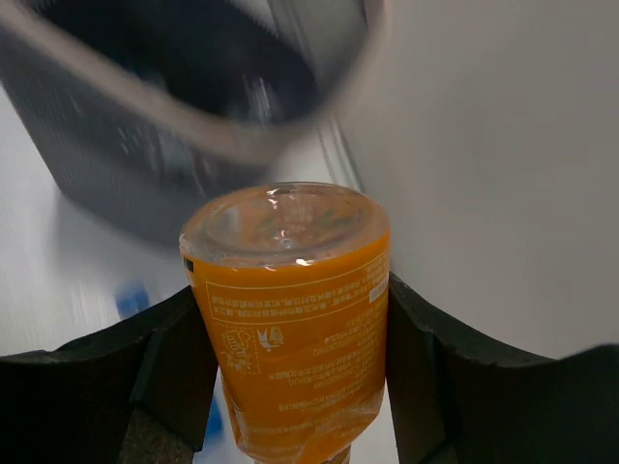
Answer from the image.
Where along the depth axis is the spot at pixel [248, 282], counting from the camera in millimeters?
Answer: 85 millimeters
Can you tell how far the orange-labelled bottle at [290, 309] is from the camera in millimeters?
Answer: 88 millimeters
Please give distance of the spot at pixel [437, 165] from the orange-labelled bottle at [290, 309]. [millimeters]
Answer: 427 millimeters
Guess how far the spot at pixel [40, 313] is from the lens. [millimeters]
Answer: 371 millimeters
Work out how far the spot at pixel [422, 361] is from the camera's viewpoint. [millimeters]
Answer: 84 millimeters
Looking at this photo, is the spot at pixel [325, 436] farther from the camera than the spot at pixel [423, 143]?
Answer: no
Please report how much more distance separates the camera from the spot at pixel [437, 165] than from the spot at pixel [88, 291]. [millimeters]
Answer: 78 millimeters
